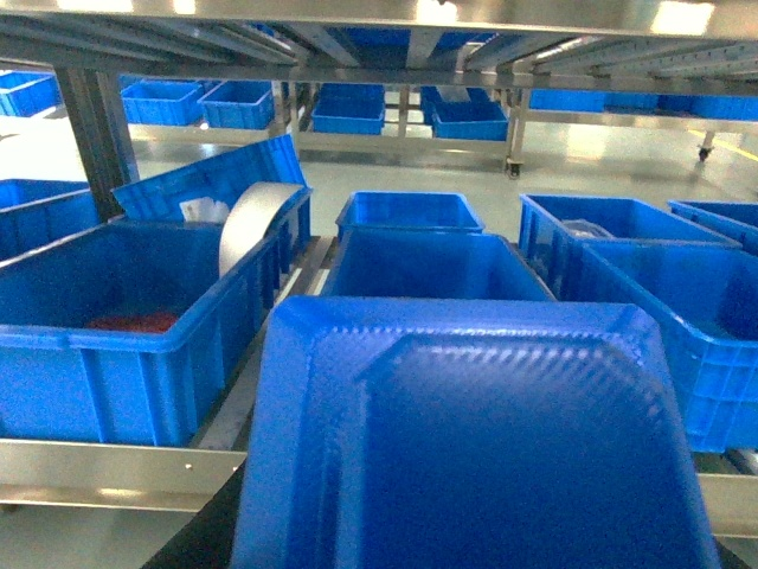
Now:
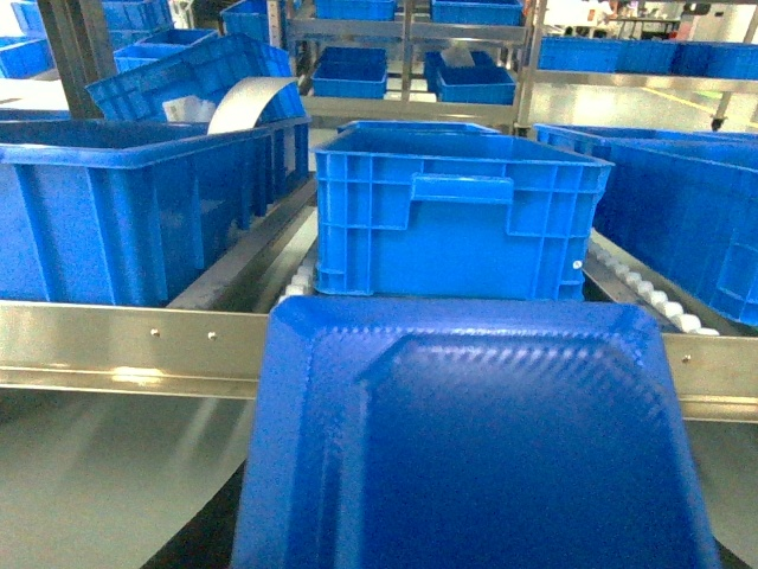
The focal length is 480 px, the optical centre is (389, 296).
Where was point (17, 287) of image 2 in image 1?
[74, 430]
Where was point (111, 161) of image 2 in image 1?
[157, 346]
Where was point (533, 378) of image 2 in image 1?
on the gripper
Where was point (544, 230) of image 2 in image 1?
hidden
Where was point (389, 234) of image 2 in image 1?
hidden
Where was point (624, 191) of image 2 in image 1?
[593, 294]
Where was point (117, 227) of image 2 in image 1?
[159, 387]
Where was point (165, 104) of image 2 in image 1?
[182, 204]
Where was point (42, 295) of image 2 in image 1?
[94, 436]
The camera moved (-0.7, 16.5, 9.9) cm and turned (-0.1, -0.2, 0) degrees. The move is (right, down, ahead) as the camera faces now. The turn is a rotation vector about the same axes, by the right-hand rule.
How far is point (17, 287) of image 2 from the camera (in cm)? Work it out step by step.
Match in image 1: (74, 430)
Lens distortion: small
Corrected for the turn = (74, 430) rotated by (0.1, 0.2, 0) degrees = (77, 429)
Shift in y = 429 - 287 = 142 px
Pixels from centre = 429 - 296 = 133 px
Depth = (focal length * move down - pixels from centre * move ahead) / shift = (480 * 16.5 - 133 * 9.9) / 142 = (7920 - 1316.7) / 142 = 6603.3 / 142 = 46.5 cm
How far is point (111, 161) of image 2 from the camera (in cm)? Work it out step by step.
Match in image 1: (157, 346)
Lens distortion: small
Corrected for the turn = (157, 346) rotated by (0.1, 0.2, 0) degrees = (159, 345)
Shift in y = 345 - 161 = 184 px
Pixels from centre = 345 - 296 = 49 px
Depth = (focal length * move down - pixels from centre * move ahead) / shift = (480 * 16.5 - 49 * 9.9) / 184 = (7920 - 485.1) / 184 = 7434.9 / 184 = 40.4 cm
